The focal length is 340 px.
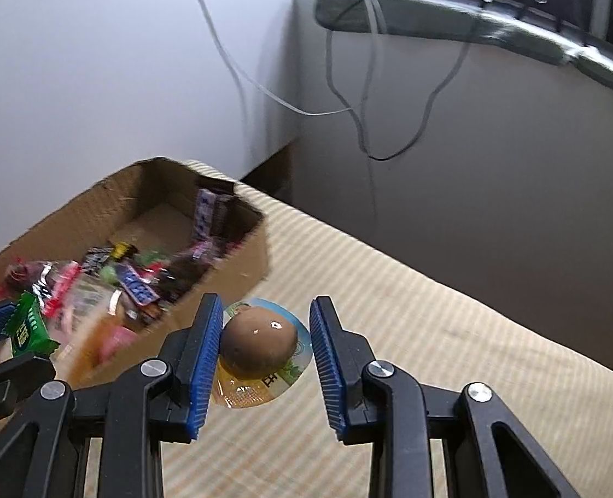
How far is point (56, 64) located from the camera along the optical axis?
23.2cm

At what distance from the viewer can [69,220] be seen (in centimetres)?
25.9

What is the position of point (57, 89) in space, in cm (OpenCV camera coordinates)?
(-25.4, -16.2, 24.7)

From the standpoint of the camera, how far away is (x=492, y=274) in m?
0.609

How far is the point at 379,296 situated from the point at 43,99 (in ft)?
1.236

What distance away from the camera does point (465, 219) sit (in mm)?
579

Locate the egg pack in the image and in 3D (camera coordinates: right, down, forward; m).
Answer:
(259, 356), at (-0.015, 0.035, 0.105)

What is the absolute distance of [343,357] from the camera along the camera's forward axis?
0.087 metres

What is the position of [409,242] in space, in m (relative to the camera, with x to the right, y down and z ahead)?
(0.218, -0.010, 0.691)

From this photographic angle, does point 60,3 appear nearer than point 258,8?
Yes

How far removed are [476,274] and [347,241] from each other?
45.1 cm

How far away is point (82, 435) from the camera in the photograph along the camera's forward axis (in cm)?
6.1

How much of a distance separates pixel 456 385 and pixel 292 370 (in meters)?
0.168

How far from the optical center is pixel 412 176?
23.42 inches

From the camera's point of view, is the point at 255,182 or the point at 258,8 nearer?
the point at 258,8

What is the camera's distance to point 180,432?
0.217 ft

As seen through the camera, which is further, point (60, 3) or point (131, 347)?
point (60, 3)

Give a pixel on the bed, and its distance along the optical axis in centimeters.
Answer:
[452,367], 22.9 centimeters

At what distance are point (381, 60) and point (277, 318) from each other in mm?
509
